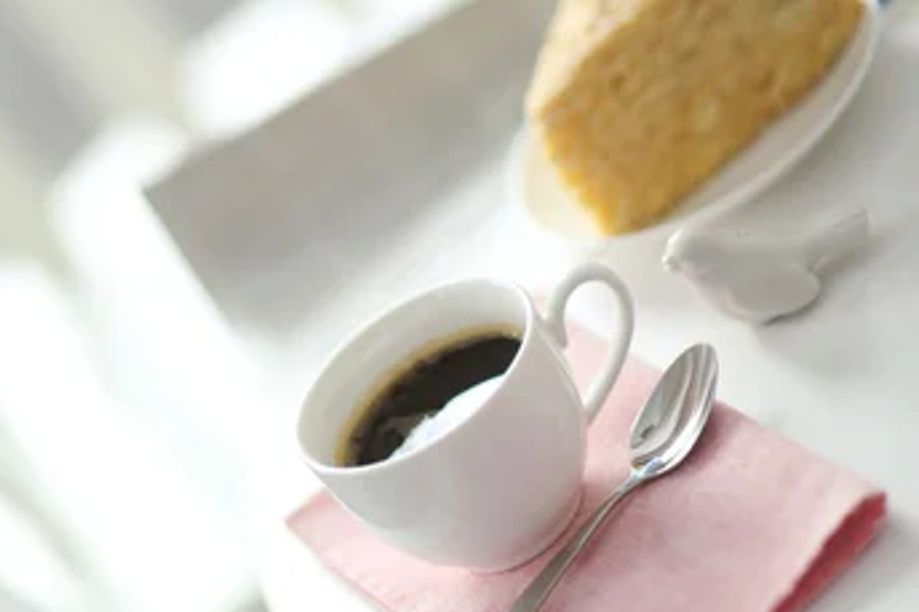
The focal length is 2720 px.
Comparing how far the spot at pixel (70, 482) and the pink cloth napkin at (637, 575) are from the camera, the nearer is the pink cloth napkin at (637, 575).
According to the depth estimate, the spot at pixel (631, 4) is 0.95 metres from the camera.
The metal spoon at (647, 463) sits 0.85 metres from the camera.
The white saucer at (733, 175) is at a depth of 0.96 metres.
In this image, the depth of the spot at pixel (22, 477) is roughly 1.47 metres.
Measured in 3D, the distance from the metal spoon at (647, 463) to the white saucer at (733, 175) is 0.14 metres.
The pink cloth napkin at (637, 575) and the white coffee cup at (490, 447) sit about 0.06 metres from each other.
